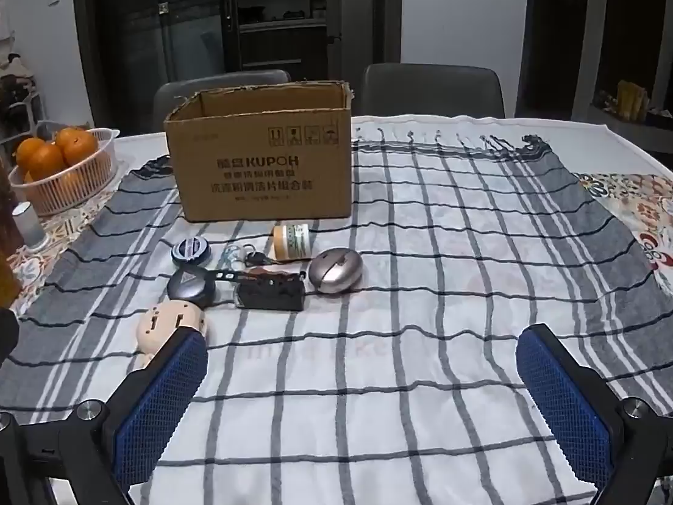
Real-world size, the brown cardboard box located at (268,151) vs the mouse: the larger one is the brown cardboard box.
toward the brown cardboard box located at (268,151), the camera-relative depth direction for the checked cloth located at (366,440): farther
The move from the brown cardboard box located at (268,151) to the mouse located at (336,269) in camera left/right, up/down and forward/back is 8.4 cm to the right, 13.0 cm down and 5.7 cm back.
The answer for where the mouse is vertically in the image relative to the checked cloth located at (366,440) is up.
